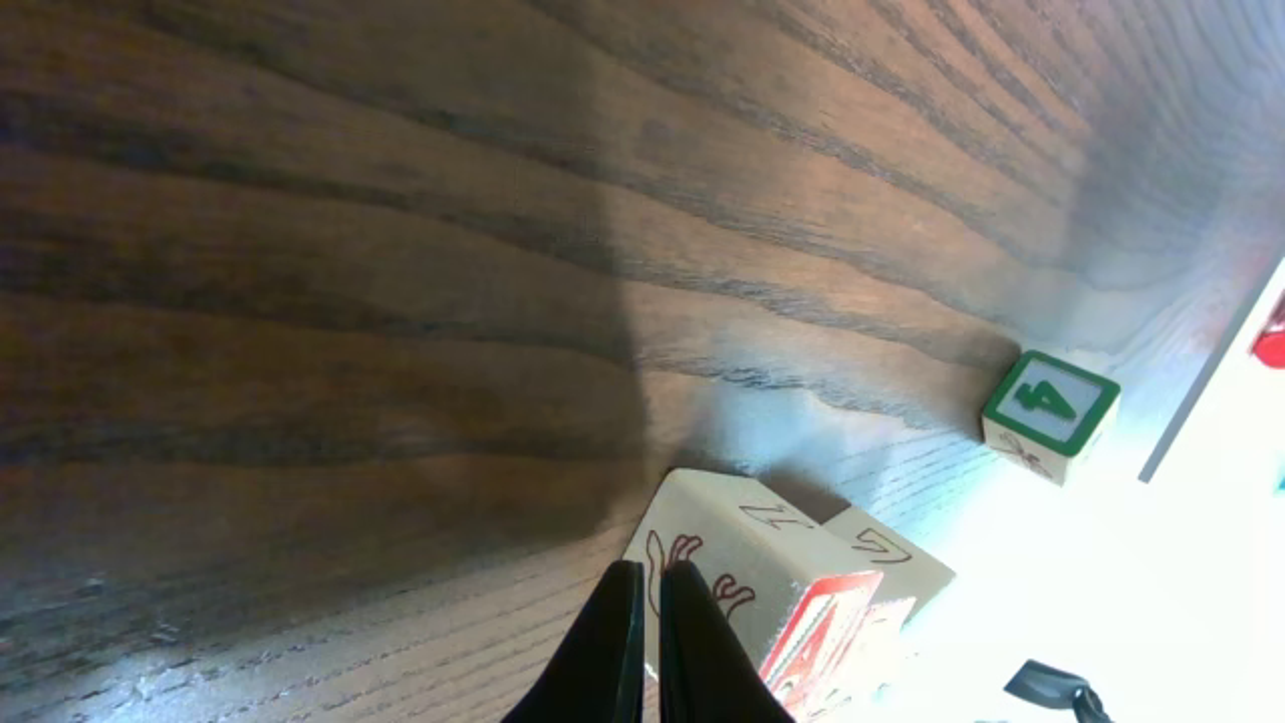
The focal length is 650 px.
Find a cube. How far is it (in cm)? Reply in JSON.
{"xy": [916, 575], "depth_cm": 14.9}
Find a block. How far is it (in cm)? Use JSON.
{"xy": [1051, 408], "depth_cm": 20.4}
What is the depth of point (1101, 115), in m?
0.177
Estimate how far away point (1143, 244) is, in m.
0.279
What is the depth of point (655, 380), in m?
0.098
